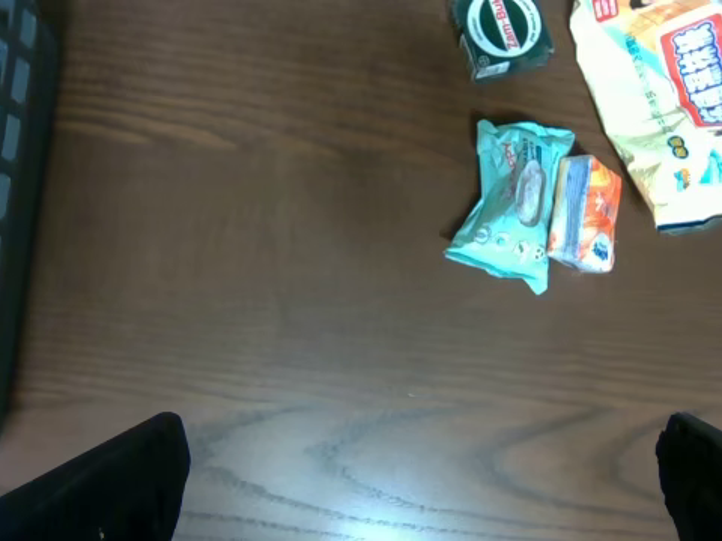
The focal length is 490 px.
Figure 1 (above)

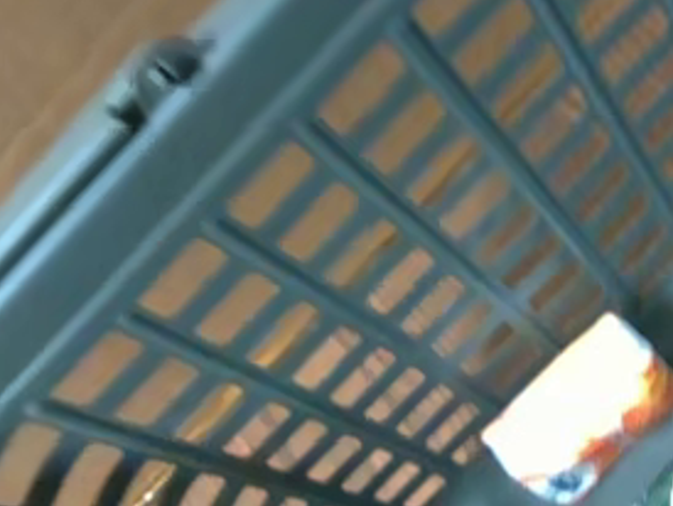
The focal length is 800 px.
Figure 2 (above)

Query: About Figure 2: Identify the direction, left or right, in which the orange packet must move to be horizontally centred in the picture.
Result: left
